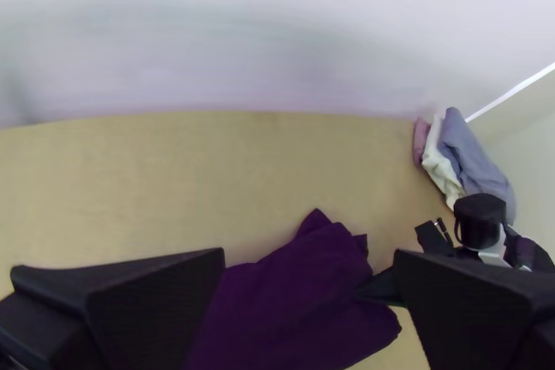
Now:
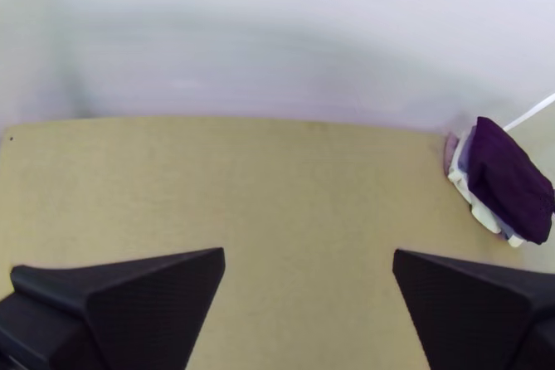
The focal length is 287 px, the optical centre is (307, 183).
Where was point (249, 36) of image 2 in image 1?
[190, 22]
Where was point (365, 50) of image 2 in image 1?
[322, 31]
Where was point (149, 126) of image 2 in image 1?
[89, 128]
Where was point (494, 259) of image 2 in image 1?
hidden
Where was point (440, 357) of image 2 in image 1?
on the gripper
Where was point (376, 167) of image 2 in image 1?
[337, 159]
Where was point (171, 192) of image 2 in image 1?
[111, 200]
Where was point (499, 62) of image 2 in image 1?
[474, 43]
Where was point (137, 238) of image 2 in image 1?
[80, 252]
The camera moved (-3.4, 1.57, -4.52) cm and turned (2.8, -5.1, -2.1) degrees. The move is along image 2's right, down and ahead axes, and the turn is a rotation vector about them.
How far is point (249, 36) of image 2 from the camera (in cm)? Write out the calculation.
In image 1: (190, 22)
Lens distortion: too large to triangulate
Depth by eye ≈ 40.3 cm
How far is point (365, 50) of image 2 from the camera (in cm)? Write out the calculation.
In image 1: (322, 31)
Lens distortion: too large to triangulate
Depth by eye ≈ 47.8 cm
